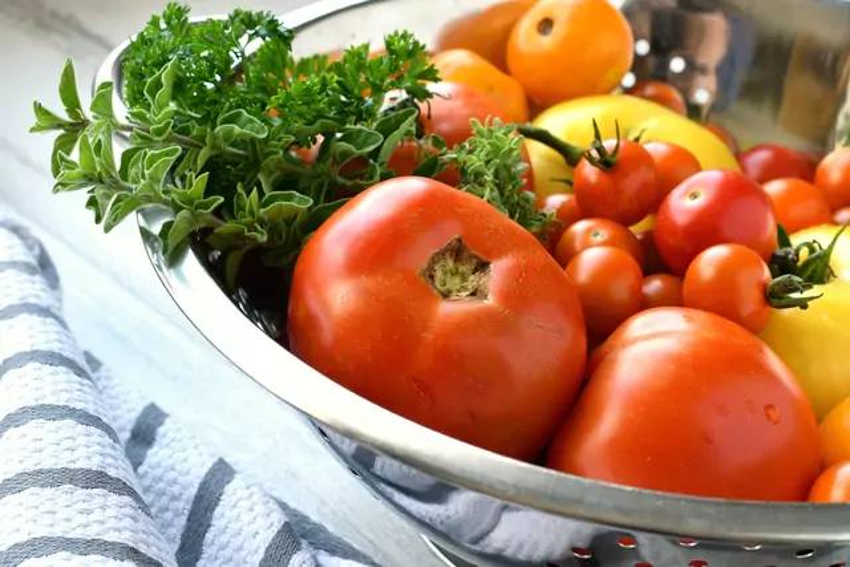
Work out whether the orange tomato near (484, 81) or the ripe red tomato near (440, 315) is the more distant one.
That would be the orange tomato.

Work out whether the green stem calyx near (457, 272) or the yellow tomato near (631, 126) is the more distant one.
That would be the yellow tomato.

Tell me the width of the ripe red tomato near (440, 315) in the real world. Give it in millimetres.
Close to 82 mm.

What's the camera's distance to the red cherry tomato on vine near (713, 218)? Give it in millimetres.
I'd estimate 461 mm.

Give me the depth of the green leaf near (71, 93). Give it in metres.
About 0.429 m from the camera.

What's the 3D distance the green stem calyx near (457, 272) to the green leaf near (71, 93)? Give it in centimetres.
12.2 cm

